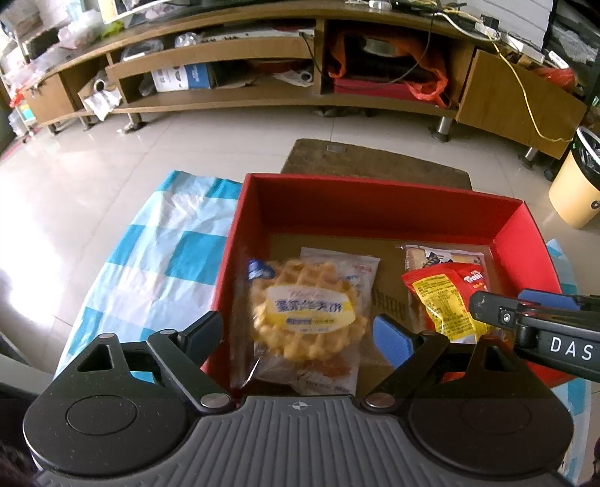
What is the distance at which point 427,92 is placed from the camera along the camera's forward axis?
0.623m

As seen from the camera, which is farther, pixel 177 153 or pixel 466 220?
pixel 177 153

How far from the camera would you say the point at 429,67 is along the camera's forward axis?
0.596m

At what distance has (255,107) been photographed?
887mm

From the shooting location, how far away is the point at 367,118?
0.838 m

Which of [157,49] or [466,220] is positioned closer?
[466,220]

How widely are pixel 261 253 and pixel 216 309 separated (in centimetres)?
9.2

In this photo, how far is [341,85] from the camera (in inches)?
26.41

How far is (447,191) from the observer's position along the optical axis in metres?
0.226

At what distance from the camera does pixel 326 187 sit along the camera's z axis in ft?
0.772

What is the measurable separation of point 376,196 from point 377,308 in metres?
0.098

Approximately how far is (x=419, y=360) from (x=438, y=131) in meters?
0.913

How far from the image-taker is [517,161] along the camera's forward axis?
0.758 m

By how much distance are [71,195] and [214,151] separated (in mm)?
573

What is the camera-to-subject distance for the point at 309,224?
0.886 feet

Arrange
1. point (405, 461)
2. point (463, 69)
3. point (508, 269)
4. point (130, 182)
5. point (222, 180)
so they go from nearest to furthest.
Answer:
1. point (405, 461)
2. point (508, 269)
3. point (222, 180)
4. point (463, 69)
5. point (130, 182)

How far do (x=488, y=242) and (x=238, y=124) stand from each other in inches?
32.26

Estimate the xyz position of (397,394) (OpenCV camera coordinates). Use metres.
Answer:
(0.025, 0.036, 0.061)

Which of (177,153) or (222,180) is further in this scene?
(177,153)

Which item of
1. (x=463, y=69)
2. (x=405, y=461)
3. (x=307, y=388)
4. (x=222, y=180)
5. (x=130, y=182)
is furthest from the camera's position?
(x=130, y=182)

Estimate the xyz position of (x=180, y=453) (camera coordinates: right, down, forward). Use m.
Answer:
(-0.023, 0.039, 0.041)

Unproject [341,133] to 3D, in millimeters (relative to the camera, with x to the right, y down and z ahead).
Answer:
(128, -364, 794)

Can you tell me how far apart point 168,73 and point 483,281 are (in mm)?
1013
